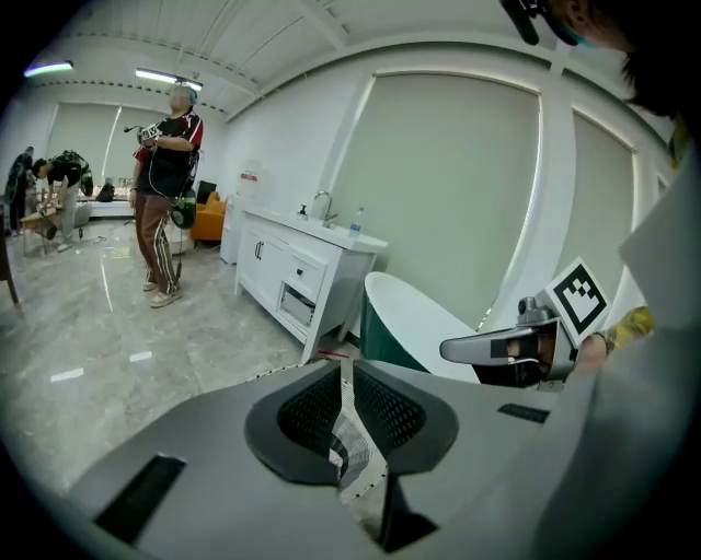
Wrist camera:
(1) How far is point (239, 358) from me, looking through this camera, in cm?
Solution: Its depth is about 79.5 cm.
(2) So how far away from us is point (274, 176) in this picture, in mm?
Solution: I'd estimate 1621 mm.
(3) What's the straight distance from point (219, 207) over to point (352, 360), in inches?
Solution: Around 120.6 in.
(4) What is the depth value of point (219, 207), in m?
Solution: Point (219, 207) sits about 2.266 m away.
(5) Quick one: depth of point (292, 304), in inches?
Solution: The camera is 36.7 in from point (292, 304).
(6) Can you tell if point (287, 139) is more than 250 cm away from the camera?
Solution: No.
